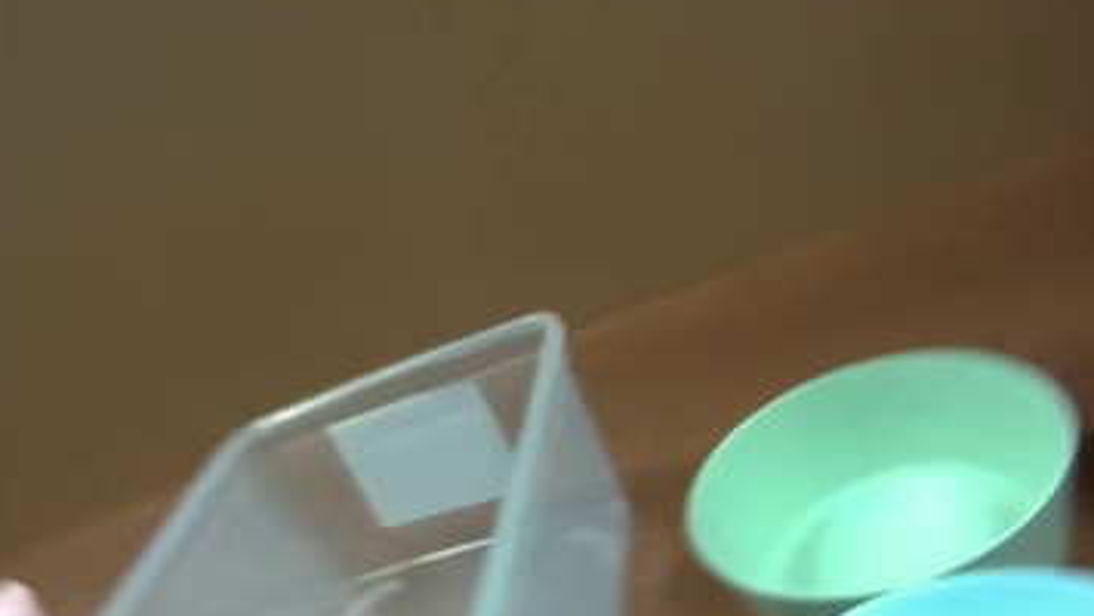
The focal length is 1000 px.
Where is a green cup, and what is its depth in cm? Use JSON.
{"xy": [882, 485], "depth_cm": 37.0}
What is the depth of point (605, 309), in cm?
62.6
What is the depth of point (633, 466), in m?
0.469
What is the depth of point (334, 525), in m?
0.491
